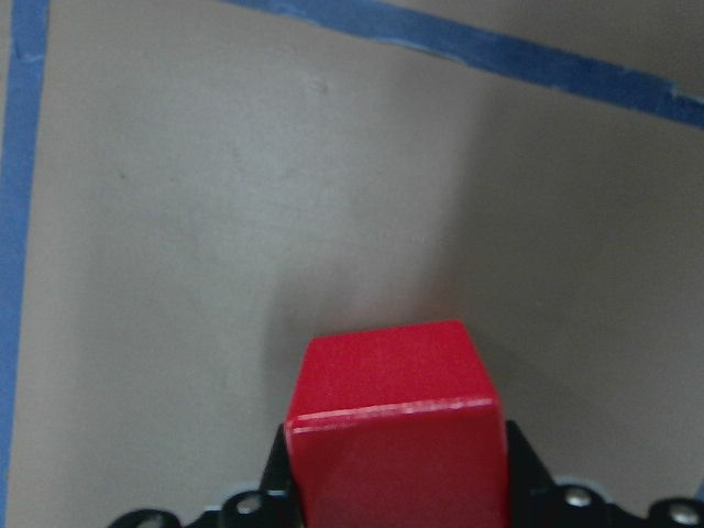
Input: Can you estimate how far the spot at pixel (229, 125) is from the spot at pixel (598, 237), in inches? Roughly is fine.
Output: 4 in
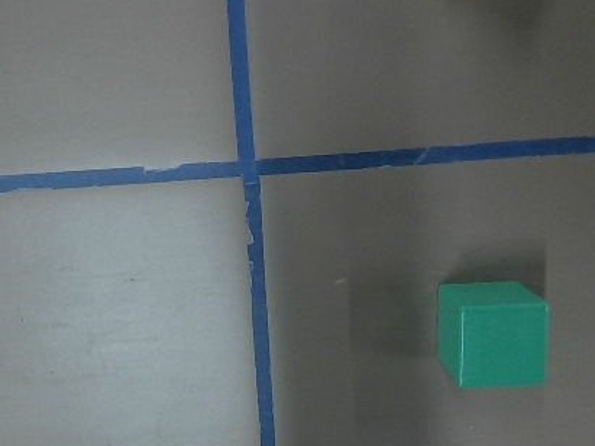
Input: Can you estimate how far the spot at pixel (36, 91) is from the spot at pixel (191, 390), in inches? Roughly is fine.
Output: 8 in
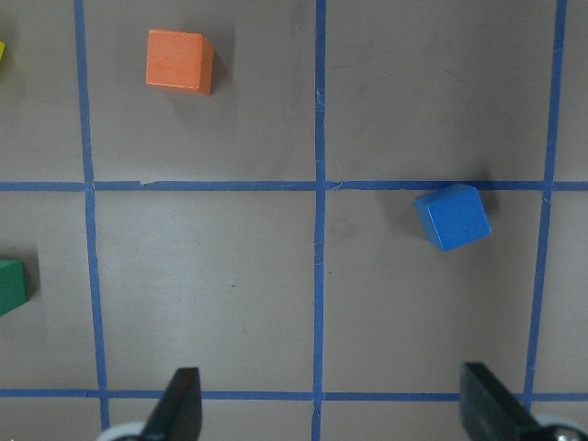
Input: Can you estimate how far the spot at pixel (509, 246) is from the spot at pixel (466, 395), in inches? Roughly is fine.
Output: 14 in
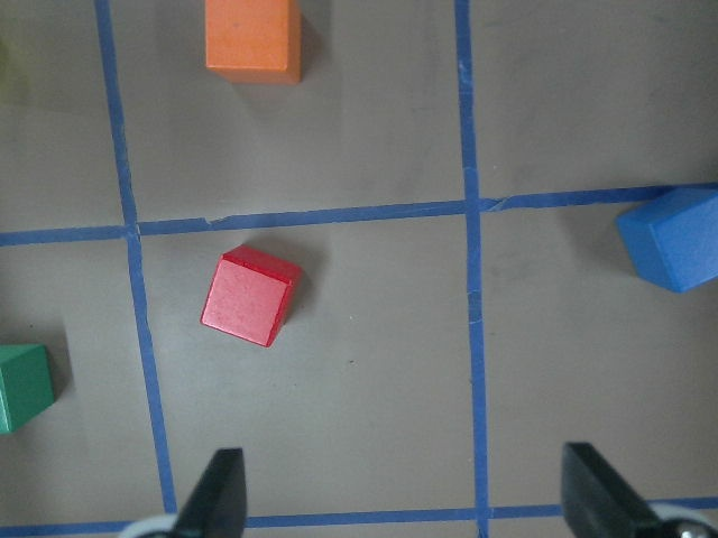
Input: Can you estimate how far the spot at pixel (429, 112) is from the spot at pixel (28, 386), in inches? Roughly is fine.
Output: 14 in
